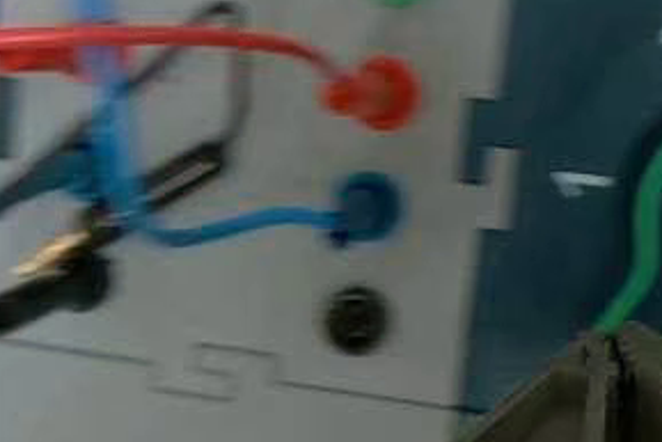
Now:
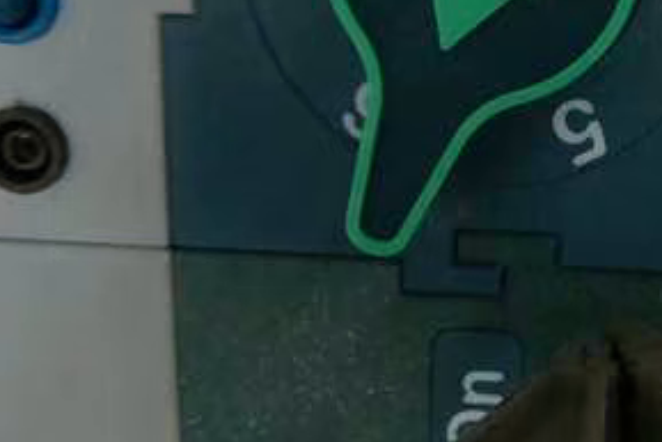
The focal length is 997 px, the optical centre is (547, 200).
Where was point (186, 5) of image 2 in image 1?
[502, 223]
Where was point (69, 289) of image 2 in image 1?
[369, 432]
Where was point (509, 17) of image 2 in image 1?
out of view
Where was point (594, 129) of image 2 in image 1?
out of view
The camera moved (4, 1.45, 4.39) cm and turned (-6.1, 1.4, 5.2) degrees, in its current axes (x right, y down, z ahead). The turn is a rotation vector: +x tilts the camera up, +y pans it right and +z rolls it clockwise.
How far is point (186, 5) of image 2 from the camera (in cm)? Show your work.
Same point in image 1: (502, 223)
Lens distortion: small
Corrected for the turn = (502, 223) rotated by (6.1, -1.4, -5.2) degrees = (475, 122)
Parallax in x = 475 - 186 = 289 px
Pixels from centre = 475 - 547 = -72 px
Depth = (focal length * move right - pixels from centre * move ahead) / parallax = (997 * 4 - (-72) * 4.39) / 289 = (3988 - (-316.08)) / 289 = 4304.08 / 289 = 14.9 cm
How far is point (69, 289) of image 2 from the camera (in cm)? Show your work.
Same point in image 1: (369, 432)
Lens distortion: small
Corrected for the turn = (369, 432) rotated by (6.1, -1.4, -5.2) degrees = (364, 339)
Parallax in x = 364 - 69 = 295 px
Pixels from centre = 364 - 547 = -183 px
Depth = (focal length * move right - pixels from centre * move ahead) / parallax = (997 * 4 - (-183) * 4.39) / 295 = (3988 - (-803.37)) / 295 = 4791.37 / 295 = 16.2 cm
